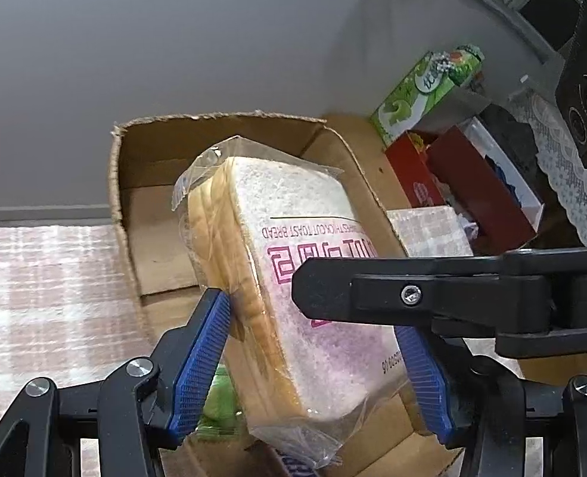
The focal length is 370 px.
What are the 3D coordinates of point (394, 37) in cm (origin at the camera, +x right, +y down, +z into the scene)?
(20.5, -41.0, 64.9)

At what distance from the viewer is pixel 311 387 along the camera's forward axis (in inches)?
4.35

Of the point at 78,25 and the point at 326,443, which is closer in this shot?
the point at 326,443

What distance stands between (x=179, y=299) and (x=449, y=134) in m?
0.676

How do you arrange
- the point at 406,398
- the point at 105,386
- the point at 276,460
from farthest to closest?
the point at 406,398 → the point at 276,460 → the point at 105,386

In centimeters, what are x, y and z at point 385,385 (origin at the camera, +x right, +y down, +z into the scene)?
(3.4, 5.7, 13.0)

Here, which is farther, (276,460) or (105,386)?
(276,460)

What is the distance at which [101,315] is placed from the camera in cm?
19.7

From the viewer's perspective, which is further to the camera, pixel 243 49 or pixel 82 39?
pixel 243 49

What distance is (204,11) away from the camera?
478mm

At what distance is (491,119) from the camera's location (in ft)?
2.842

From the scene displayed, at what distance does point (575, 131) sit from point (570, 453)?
14.1 cm

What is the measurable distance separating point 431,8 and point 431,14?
1.6 centimetres

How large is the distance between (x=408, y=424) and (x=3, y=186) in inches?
34.36

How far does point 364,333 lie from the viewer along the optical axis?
13.1cm

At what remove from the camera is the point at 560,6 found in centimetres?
127.8

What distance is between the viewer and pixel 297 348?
0.113 m

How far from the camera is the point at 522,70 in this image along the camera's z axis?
86.3 cm

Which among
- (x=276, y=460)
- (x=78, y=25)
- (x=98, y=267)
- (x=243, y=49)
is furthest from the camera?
(x=243, y=49)

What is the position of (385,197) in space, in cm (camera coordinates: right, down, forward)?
(20.0, -8.8, 77.3)

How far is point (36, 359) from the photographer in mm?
164

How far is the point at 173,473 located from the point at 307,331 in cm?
14.2

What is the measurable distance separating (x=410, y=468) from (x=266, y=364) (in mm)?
162
